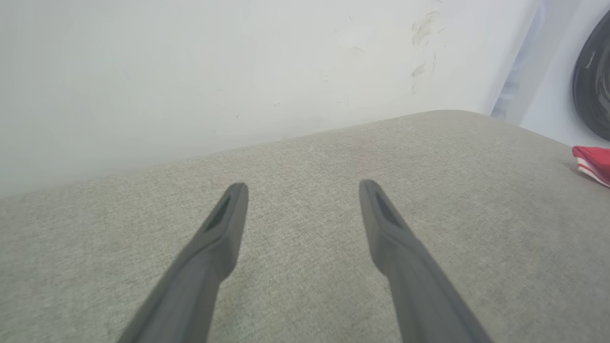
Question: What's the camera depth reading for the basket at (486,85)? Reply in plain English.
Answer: The camera can't see the basket from here.

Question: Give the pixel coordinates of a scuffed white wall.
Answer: (181,57)

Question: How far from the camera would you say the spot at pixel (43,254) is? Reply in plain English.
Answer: Relative to the camera, the spot at pixel (43,254) sits at a depth of 157 mm.

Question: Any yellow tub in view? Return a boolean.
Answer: False

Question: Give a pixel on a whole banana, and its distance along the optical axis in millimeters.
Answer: I can't tell, because I don't see any whole banana.

